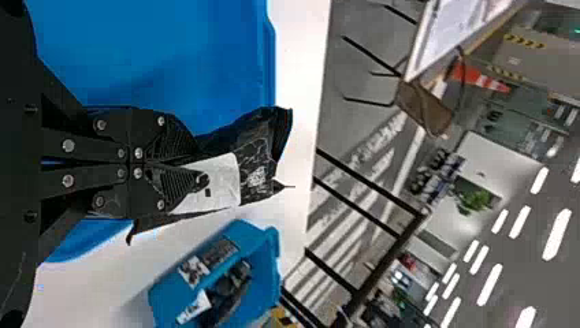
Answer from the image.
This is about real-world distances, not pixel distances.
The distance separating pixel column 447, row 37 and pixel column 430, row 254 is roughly 8.2 meters.
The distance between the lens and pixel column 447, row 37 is 1.1 meters.
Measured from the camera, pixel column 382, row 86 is 2.8 meters away.
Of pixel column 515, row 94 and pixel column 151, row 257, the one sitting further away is pixel column 515, row 94.
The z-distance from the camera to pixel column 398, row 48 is 2.6 meters.
